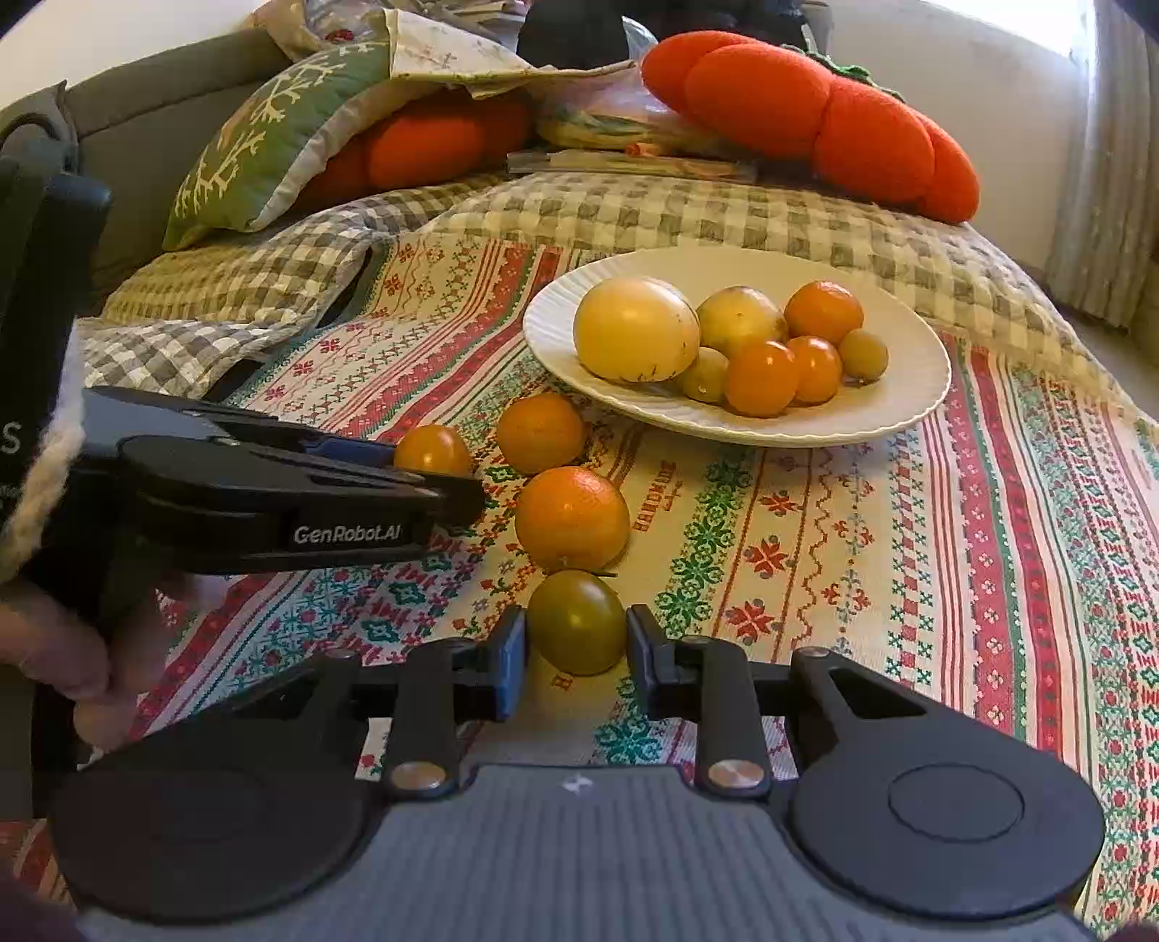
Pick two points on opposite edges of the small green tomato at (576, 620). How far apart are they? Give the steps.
True size ≈ 3.0 cm
Edges: (576, 570), (576, 676)
Apparent size = 676 - 570 = 106 px
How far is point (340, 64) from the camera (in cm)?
39.2
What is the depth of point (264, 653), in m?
0.17
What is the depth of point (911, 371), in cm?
21.8
